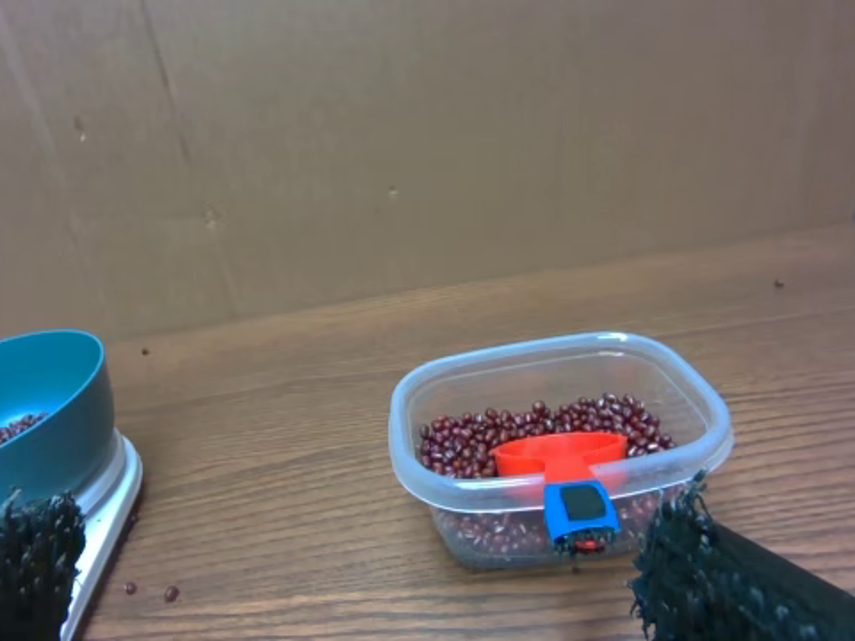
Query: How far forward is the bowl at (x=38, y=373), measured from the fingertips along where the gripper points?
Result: 30.1 cm
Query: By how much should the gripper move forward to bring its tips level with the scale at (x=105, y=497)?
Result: 21.4 cm
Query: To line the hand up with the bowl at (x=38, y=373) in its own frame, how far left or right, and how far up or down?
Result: 24.9 cm left, 14.5 cm down
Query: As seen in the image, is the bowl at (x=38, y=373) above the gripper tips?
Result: yes
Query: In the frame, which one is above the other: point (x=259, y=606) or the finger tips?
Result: the finger tips
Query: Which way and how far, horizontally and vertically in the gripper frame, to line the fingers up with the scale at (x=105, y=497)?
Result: 16.9 cm left, 18.7 cm down
